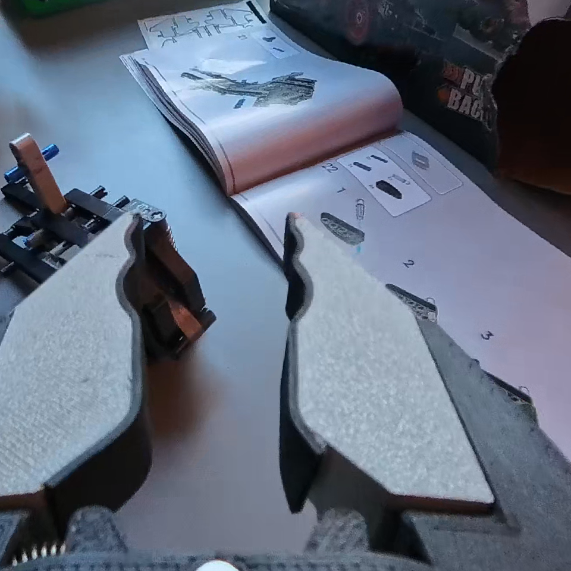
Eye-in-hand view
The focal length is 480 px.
From where the picture was taken, the spot at (x=120, y=235) is about eleven centimetres away.
The depth gap between the spot at (x=306, y=188) and the farther spot at (x=323, y=8) is nine centimetres.
Looking through the camera, the spot at (x=563, y=112) is about thirty-two centimetres away.
Along the camera's viewing axis, the spot at (x=334, y=208) is twenty-seven centimetres out.
The Euclidean distance from the spot at (x=563, y=112) to the spot at (x=323, y=8) measures eighteen centimetres.
Seen from the camera, the spot at (x=369, y=140) lies at a depth of thirty-two centimetres.
Looking through the camera, the spot at (x=543, y=338) is about twenty-four centimetres away.
